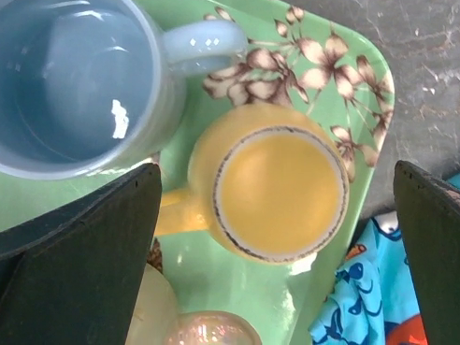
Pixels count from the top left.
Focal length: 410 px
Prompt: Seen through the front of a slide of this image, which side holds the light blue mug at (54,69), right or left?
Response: left

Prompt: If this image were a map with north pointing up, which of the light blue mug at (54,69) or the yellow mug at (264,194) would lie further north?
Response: the light blue mug

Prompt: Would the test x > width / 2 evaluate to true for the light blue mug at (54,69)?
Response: no

